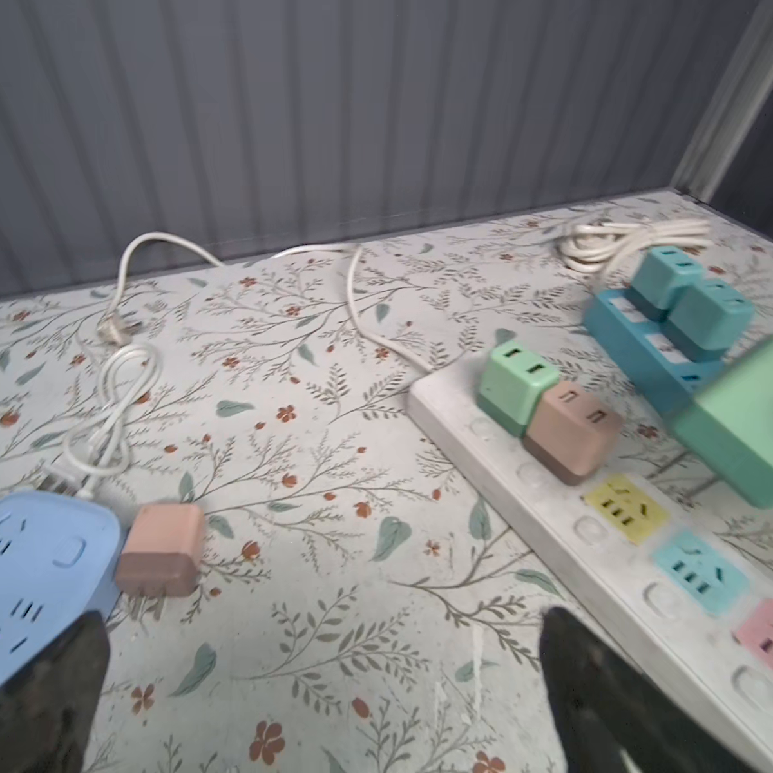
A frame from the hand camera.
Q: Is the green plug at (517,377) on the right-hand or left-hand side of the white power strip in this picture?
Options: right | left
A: left
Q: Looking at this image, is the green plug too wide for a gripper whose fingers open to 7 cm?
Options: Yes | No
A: No
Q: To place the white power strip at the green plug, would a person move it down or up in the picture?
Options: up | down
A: up
